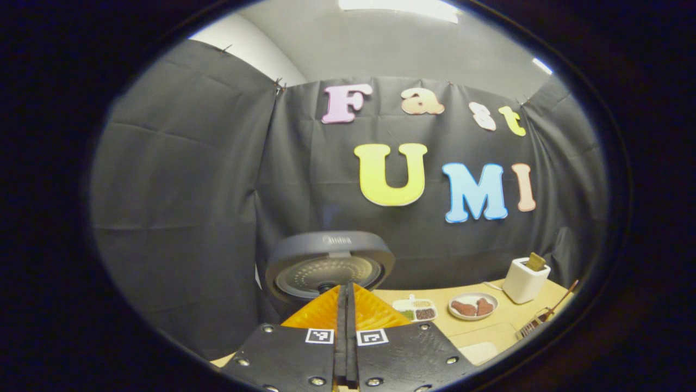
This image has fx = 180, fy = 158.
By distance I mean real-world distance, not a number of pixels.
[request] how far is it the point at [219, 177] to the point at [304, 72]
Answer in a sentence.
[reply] The distance is about 283.7 cm.
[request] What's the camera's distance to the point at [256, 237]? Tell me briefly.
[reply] Close to 82.2 cm.
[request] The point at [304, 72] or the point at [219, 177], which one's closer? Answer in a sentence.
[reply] The nearer one is the point at [219, 177].
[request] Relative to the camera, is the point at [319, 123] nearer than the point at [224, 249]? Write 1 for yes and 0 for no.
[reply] 0
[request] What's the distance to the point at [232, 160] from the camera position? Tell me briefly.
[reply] Depth: 71.2 cm.
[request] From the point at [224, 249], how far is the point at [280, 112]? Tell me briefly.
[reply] Approximately 96.0 cm.
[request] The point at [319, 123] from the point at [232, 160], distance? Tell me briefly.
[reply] ~53.0 cm
